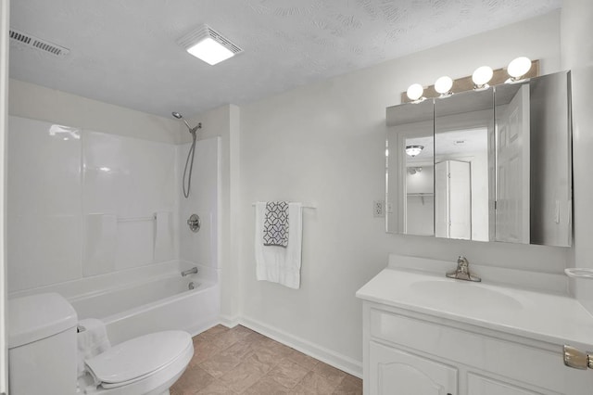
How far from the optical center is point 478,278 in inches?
59.6

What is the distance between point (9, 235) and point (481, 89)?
11.4 ft

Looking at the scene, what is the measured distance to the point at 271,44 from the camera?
1615 mm

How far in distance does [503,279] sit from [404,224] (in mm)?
579

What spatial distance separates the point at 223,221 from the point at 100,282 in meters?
1.24

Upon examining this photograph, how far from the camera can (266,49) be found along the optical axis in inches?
65.9

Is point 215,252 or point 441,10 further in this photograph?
point 215,252

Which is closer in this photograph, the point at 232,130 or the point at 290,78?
the point at 290,78

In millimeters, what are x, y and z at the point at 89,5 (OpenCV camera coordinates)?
(-988, -918, 1271)

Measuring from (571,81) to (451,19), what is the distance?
2.08 feet

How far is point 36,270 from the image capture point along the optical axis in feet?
7.03

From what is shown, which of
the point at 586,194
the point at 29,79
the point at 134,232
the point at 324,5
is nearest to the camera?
the point at 586,194

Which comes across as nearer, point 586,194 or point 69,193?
point 586,194

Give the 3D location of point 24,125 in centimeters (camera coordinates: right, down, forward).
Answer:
(-212, -56, 208)

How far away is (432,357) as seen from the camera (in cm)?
119

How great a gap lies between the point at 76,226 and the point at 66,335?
1536mm

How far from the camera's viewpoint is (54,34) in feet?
4.88

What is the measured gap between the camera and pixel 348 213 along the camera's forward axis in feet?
6.60

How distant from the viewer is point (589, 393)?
904 mm

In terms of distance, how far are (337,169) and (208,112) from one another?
5.39ft

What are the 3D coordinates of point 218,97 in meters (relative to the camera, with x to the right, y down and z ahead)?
(-0.73, -0.92, 2.47)

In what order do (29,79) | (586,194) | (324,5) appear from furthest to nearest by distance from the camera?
(29,79), (324,5), (586,194)

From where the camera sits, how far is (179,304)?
7.86ft
